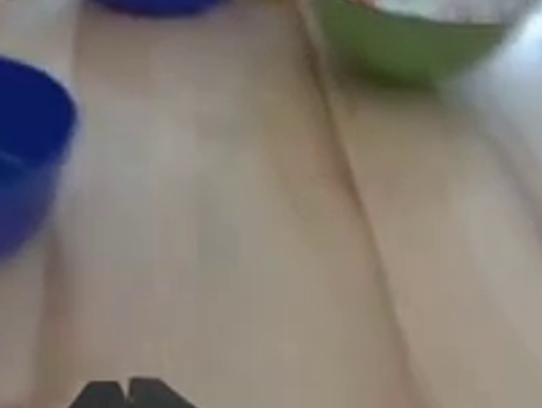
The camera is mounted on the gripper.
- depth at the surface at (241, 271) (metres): 0.37
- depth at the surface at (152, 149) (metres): 0.43
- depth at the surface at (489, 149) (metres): 0.47
